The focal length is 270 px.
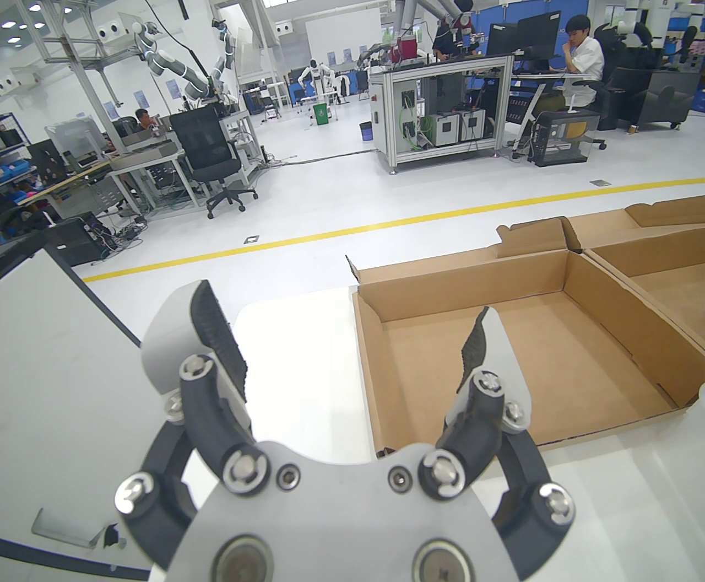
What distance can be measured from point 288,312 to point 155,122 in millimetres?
4895

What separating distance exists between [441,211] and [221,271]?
5.884ft

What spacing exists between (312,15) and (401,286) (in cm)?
744.4

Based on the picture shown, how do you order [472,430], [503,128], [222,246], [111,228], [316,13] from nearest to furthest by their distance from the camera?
[472,430] < [222,246] < [503,128] < [111,228] < [316,13]

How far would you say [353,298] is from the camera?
14.55 inches

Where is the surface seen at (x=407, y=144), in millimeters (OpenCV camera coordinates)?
(694, -1638, 2821)

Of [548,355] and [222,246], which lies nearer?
[548,355]

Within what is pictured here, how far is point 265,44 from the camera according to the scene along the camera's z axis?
5.193m

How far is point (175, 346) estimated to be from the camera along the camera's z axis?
0.084m

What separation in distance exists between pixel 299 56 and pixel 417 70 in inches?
187.42

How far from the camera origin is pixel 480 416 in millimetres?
71

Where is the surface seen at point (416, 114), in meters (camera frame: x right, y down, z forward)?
(0.757, -1.860, 2.659)

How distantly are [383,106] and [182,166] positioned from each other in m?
2.393

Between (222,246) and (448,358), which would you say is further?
(222,246)

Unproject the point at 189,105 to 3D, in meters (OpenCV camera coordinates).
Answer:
(-1.878, -2.309, 3.067)

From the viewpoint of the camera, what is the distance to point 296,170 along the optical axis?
11.951 feet

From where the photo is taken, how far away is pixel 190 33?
10.807 feet

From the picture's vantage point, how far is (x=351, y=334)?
41.4cm

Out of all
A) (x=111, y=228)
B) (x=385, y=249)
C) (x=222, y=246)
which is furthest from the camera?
(x=111, y=228)

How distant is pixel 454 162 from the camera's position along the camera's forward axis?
283.0cm

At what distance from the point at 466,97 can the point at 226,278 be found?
364.6cm

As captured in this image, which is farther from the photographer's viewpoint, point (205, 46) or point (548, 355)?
point (205, 46)

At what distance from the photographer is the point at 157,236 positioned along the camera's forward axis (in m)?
2.787
